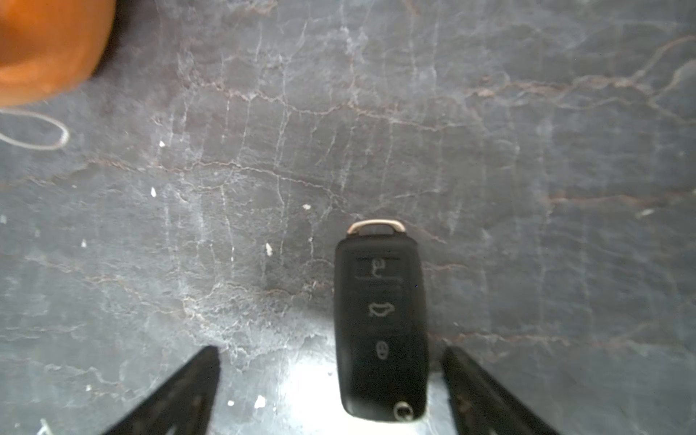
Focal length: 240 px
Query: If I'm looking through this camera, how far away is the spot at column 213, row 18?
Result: 12 centimeters
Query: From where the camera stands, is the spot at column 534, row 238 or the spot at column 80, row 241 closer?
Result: the spot at column 534, row 238
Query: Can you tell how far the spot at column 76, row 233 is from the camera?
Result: 14 centimeters
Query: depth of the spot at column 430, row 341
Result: 10 centimeters
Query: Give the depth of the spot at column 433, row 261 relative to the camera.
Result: 10 centimeters
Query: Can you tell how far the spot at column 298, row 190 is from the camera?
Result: 11 centimeters
